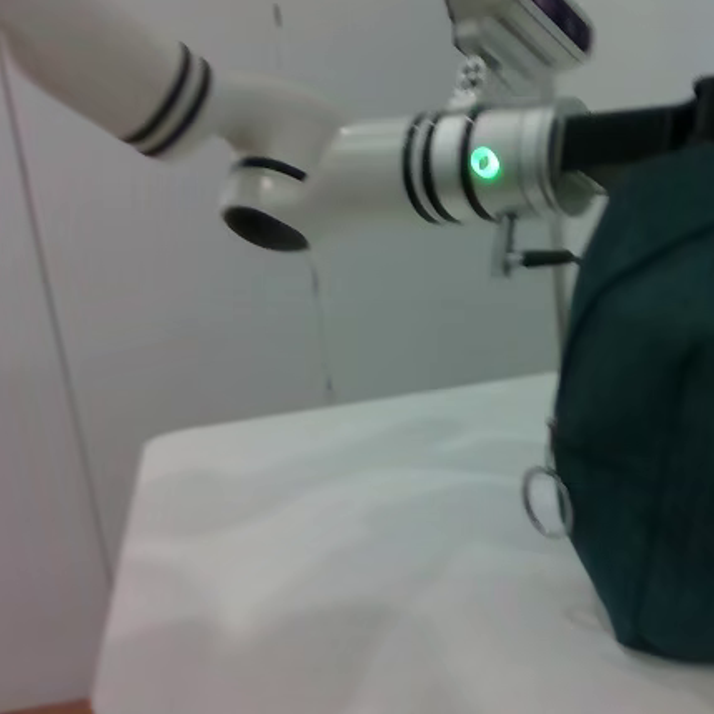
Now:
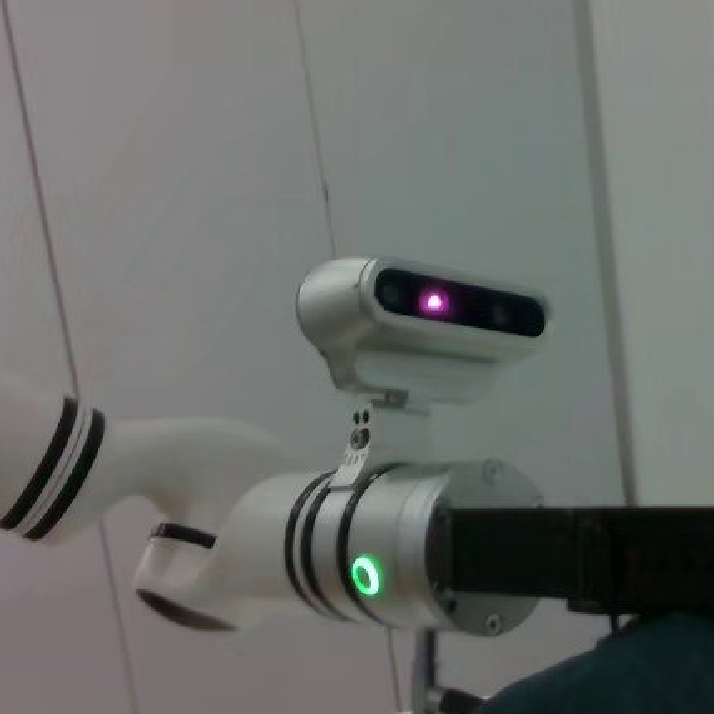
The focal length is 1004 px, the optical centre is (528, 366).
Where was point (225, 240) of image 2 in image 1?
[171, 15]
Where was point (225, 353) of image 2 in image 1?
hidden
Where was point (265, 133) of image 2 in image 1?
out of view
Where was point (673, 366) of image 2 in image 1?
hidden
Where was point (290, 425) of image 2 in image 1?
hidden
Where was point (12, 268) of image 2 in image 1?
out of view
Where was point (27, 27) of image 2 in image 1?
out of view
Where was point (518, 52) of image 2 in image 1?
out of view
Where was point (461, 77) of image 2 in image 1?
out of view
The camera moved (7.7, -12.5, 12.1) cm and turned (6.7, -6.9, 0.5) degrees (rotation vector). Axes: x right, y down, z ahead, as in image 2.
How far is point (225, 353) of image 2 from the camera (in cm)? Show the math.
In image 1: hidden, so can't triangulate
Depth ≈ 123.5 cm
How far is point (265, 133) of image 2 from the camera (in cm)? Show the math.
In image 1: out of view, so can't triangulate
Depth ≈ 118.8 cm
